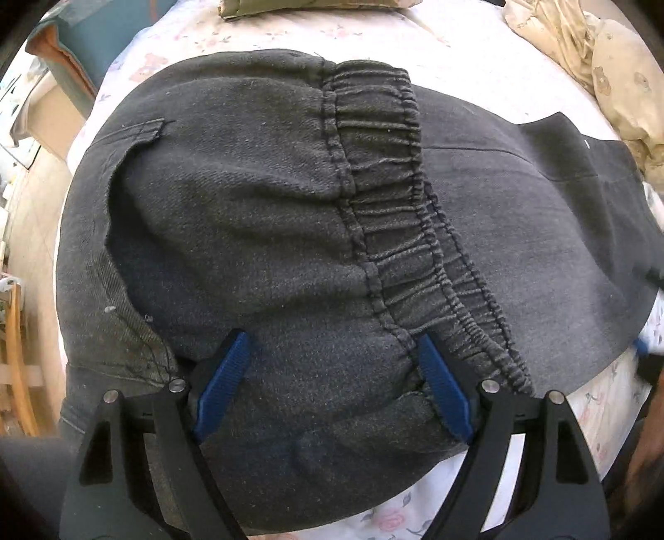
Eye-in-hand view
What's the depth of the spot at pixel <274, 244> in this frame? 11.1 cm from the camera.
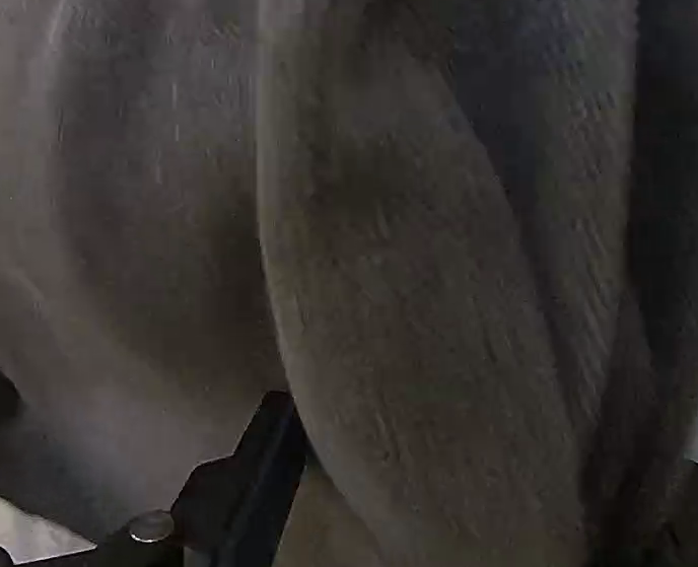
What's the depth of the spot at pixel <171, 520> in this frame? 8.2 cm from the camera.
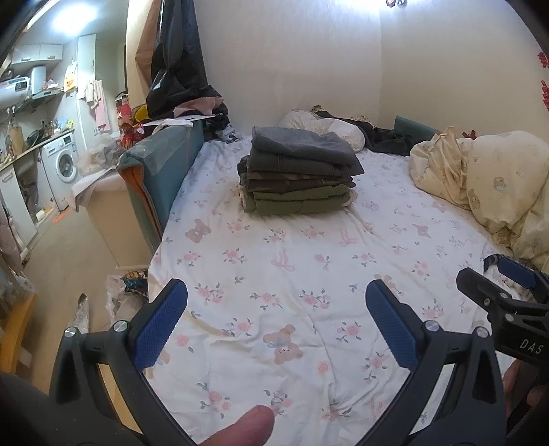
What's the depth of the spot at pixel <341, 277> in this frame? 39.2 cm from the camera.
